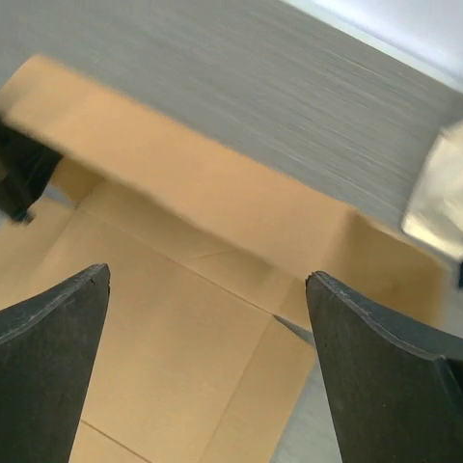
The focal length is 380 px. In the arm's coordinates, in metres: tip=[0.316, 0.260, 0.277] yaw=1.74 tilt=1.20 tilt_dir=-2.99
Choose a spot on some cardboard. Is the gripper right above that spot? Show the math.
Cardboard: pixel (177, 202)
Where the gripper would land: (203, 329)
Offset right in the picture ≈ -0.018 m
Offset up in the picture ≈ 0.061 m
Picture right, in the arm's axes = (cos(yaw), sin(yaw)) = (cos(1.74), sin(1.74)) = (-0.168, 0.986)
Picture up, in the arm's axes = (-sin(yaw), cos(yaw)) = (-0.986, -0.168)
Move = offset right × picture right + offset up × picture up = -0.018 × (-0.168, 0.986) + 0.061 × (-0.986, -0.168) = (-0.057, -0.028) m
Target = tip + move = (0.316, 0.260) + (-0.057, -0.028) = (0.259, 0.232) m
Distance to move = √((-0.057)² + (-0.028)²) = 0.064 m
Lined up (within 0.02 m)? 0.064 ≥ 0.02, so no
